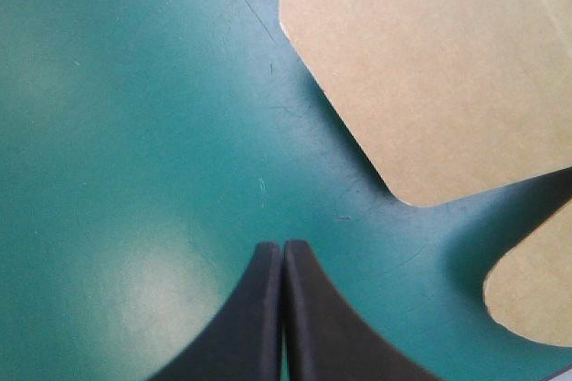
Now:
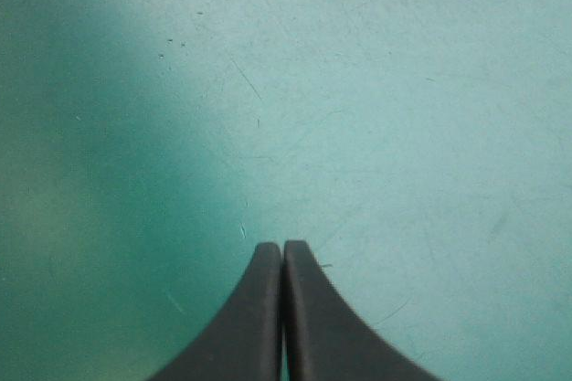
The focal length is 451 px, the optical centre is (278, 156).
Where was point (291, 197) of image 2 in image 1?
[309, 151]
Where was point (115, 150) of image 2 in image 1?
[123, 101]
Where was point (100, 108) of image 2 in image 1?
[99, 52]
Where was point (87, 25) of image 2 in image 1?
out of view
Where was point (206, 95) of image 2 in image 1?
[212, 35]
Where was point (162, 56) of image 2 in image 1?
out of view
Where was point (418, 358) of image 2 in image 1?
[427, 300]
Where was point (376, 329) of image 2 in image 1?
[389, 275]
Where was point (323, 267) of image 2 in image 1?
[341, 220]
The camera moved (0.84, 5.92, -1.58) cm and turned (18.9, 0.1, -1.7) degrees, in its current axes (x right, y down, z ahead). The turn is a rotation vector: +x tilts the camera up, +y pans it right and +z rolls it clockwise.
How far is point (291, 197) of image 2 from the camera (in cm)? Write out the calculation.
In image 1: (309, 151)
Lens distortion: small
With the camera's turn undone = (309, 151) rotated by (-18.9, -0.1, 1.7) degrees = (308, 306)
Disparity in y = 306 − 197 = 109 px
Pixels from centre = 306 − 156 = 150 px
Depth = (focal length × move down − pixels from centre × move ahead) ÷ disparity = (451 × 5.92 − 150 × (-1.58)) ÷ 109 = (2669.92 − (-237)) ÷ 109 = 2906.92 ÷ 109 = 26.7 cm
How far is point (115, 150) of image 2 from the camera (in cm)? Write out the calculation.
In image 1: (123, 101)
Lens distortion: small
With the camera's turn undone = (123, 101) rotated by (-18.9, -0.1, 1.7) degrees = (120, 247)
Disparity in y = 247 − 150 = 97 px
Pixels from centre = 247 − 156 = 91 px
Depth = (focal length × move down − pixels from centre × move ahead) ÷ disparity = (451 × 5.92 − 91 × (-1.58)) ÷ 97 = (2669.92 − (-143.78)) ÷ 97 = 2813.7 ÷ 97 = 29.0 cm
